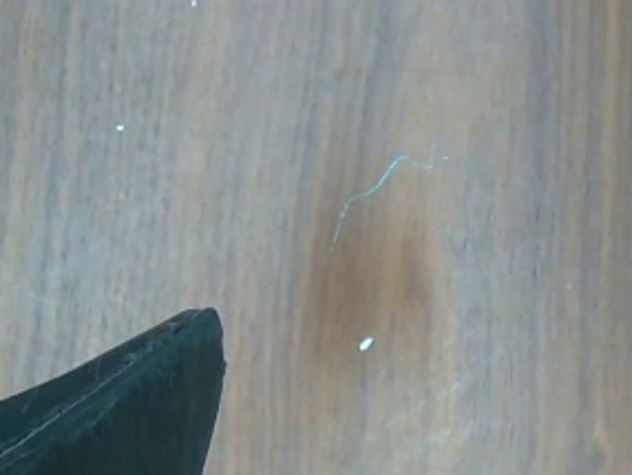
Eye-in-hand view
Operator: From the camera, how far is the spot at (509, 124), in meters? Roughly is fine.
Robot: Estimated at 0.31 meters.
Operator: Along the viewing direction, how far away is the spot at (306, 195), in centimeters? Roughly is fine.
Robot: Looks like 31 centimeters.
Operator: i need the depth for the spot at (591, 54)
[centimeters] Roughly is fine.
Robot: Depth: 31 centimeters.
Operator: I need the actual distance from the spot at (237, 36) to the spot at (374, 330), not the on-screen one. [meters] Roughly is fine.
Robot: Straight line: 0.11 meters.
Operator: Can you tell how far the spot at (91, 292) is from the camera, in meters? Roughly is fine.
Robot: 0.31 meters or so.
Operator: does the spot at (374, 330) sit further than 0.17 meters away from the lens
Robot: Yes
